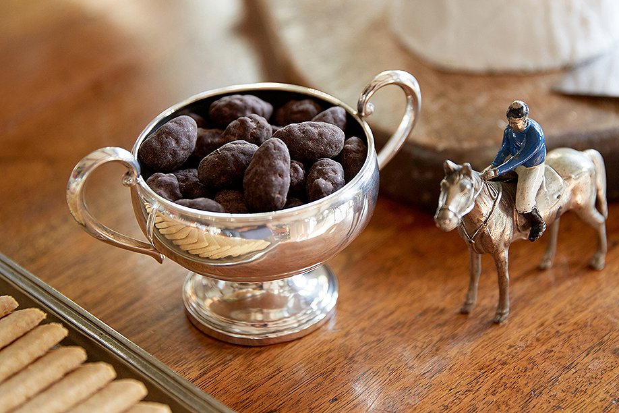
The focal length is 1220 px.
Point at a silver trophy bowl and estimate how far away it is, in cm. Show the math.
Pixel: (253, 246)
Opposite edges: (87, 232), (403, 142)
Apparent span = √((403 - 87)² + (232 - 142)²) = 329 px
Real span ≈ 12.2 cm
Distance from the camera = focal length × real span / apparent span = 1220 × 12.2 / 329 = 45.2 cm
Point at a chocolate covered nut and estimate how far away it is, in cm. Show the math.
Pixel: (268, 177)
Opposite edges: (261, 211), (275, 138)
Apparent span = √((275 - 261)² + (211 - 138)²) = 74 px
Real span ≈ 2.7 cm
Distance from the camera = focal length × real span / apparent span = 1220 × 2.7 / 74 = 44.5 cm
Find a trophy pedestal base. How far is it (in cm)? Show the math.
Pixel: (260, 307)
Opposite edges: (185, 310), (336, 301)
Apparent span = √((336 - 185)² + (310 - 301)²) = 151 px
Real span ≈ 6.1 cm
Distance from the camera = focal length × real span / apparent span = 1220 × 6.1 / 151 = 49.3 cm
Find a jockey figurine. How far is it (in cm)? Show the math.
Pixel: (522, 162)
Opposite edges: (514, 102), (532, 239)
Apparent span = √((532 - 514)² + (239 - 102)²) = 138 px
Real span ≈ 5.1 cm
Distance from the camera = focal length × real span / apparent span = 1220 × 5.1 / 138 = 45.1 cm
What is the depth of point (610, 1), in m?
0.590
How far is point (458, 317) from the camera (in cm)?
49.2
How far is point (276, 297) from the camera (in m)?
0.488
